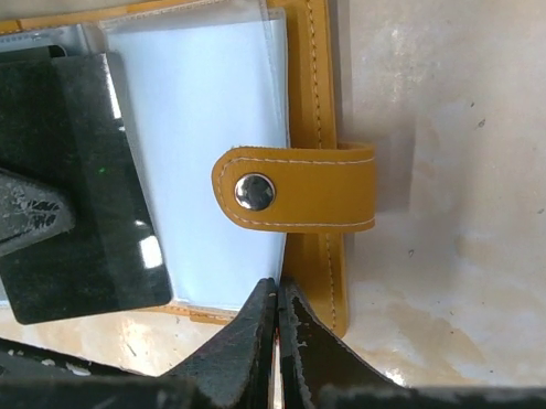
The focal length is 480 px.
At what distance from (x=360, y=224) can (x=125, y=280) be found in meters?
0.089

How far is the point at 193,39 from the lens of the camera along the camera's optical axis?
130 millimetres

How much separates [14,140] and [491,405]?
0.157 meters

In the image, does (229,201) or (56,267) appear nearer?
(229,201)

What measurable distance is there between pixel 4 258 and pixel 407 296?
13.5 cm

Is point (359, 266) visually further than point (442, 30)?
Yes

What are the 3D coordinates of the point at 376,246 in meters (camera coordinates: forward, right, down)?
(0.137, 0.030, 0.012)

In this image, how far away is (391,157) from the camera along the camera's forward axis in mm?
127

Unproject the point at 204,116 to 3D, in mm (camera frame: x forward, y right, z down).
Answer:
(136, -19, -25)

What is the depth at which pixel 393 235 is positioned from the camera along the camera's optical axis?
13.4 cm

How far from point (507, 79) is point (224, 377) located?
0.301 feet

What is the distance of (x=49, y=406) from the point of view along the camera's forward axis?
3.2cm

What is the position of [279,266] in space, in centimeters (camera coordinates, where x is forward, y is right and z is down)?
(14.3, 0.2, 1.9)

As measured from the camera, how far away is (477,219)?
0.123m

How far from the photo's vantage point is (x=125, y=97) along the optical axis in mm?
144

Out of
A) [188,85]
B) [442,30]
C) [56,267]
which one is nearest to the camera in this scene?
[442,30]

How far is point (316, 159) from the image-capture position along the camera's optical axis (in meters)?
0.113

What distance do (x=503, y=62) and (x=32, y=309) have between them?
0.170 m

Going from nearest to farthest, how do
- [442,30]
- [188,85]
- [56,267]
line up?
[442,30], [188,85], [56,267]

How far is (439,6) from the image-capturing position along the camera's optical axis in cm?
11.2

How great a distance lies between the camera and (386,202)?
0.132 m

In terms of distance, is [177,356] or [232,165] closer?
[232,165]

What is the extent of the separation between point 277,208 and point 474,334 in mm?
69
